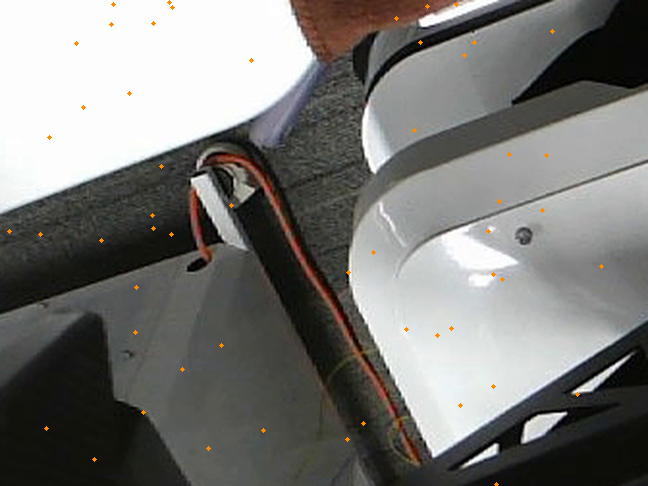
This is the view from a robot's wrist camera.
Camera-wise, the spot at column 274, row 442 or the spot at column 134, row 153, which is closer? I'd say the spot at column 134, row 153.
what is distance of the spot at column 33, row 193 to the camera That's 29.0 centimeters.
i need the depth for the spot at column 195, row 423 Somewhere near 111.9 centimeters.
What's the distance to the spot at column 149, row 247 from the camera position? I'd estimate 139.9 centimeters.
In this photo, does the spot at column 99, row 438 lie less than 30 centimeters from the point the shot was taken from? Yep.
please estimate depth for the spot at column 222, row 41 Close to 25.8 centimeters.
